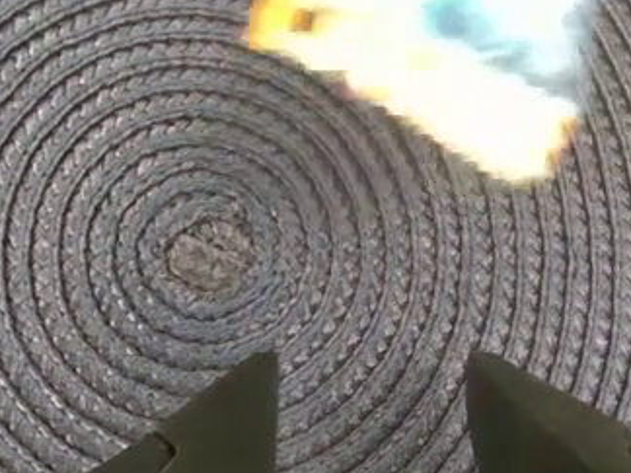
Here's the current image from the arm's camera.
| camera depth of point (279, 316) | 4.8 inches |
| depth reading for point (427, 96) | 5.1 inches |
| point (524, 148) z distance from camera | 5.1 inches |
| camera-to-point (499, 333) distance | 4.9 inches |
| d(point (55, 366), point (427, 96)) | 3.5 inches |
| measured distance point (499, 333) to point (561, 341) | 0.5 inches |
